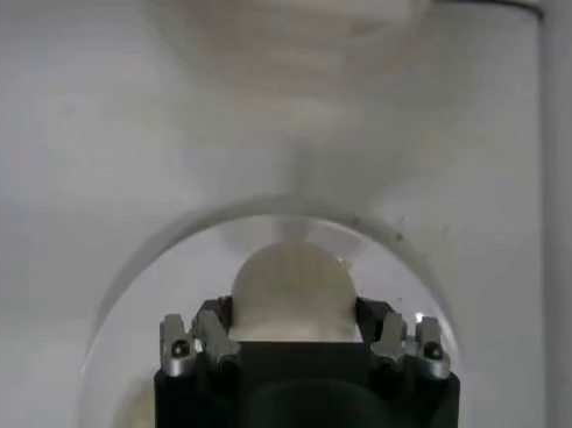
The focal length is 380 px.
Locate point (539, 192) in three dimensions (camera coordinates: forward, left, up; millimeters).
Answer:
(394, -259, 22)

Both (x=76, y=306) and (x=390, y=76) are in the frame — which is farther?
(x=390, y=76)

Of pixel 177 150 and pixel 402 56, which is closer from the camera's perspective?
pixel 177 150

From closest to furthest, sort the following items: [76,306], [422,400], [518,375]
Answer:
[422,400], [76,306], [518,375]

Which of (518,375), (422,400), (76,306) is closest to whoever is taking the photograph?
(422,400)

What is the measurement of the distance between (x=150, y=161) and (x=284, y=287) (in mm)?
192

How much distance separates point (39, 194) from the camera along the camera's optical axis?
1.058 ft

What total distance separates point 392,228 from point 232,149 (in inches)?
6.62

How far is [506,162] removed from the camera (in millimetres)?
394

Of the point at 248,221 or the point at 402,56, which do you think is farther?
the point at 402,56

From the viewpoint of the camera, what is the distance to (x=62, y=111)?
1.099 ft

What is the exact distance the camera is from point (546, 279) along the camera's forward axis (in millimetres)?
376

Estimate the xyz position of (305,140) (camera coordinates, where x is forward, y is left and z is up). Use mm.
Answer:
(365, -19, 71)

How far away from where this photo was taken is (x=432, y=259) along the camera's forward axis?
1.207ft

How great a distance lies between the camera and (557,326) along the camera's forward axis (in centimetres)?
36.0

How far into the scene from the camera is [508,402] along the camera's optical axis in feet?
1.184

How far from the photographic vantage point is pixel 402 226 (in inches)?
14.49

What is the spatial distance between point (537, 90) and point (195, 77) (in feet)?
1.167

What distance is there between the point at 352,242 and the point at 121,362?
0.219 meters

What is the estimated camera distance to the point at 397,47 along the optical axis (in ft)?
1.291

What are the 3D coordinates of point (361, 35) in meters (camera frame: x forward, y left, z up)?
(0.389, -0.077, 0.182)

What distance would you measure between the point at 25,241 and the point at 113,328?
109 mm

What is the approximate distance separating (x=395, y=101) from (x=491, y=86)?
0.109m
